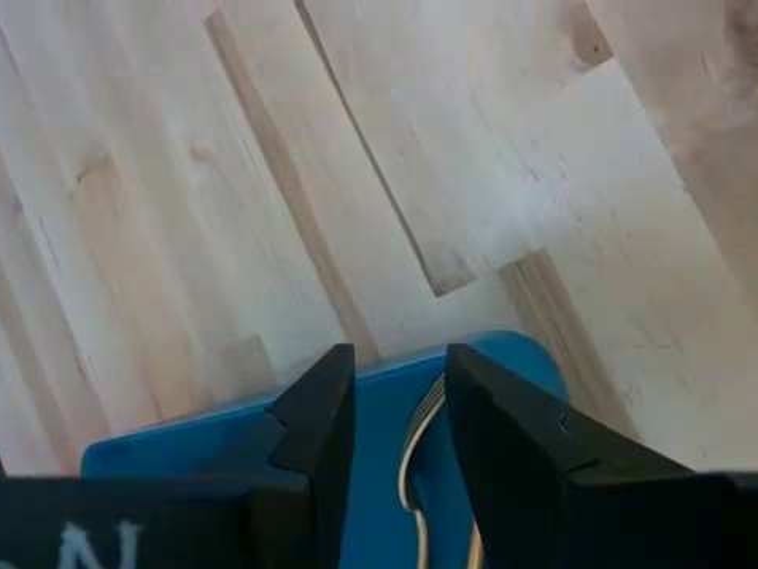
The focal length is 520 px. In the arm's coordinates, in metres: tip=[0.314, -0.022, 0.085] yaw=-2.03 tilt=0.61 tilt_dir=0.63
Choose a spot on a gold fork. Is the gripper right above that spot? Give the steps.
Gold fork: at (412, 453)
Going straight down, the gripper lands at: (521, 321)
Error right in the picture: about -0.039 m
Error up in the picture: about -0.055 m
Picture right, in the arm's axes = (cos(yaw), sin(yaw)) = (cos(-2.03), sin(-2.03)) = (-0.443, -0.896)
Picture up, in the arm's axes = (-sin(yaw), cos(yaw)) = (0.896, -0.443)
Move = error right * picture right + error up * picture up = -0.039 * (-0.443, -0.896) + (-0.055) * (0.896, -0.443) = (-0.032, 0.059) m
Target = tip + move = (0.314, -0.022) + (-0.032, 0.059) = (0.282, 0.037) m
Length of the move = sqrt((-0.032)^2 + 0.059^2) = 0.067 m
Lined up (within 0.02 m)? 0.067 >= 0.02, so no
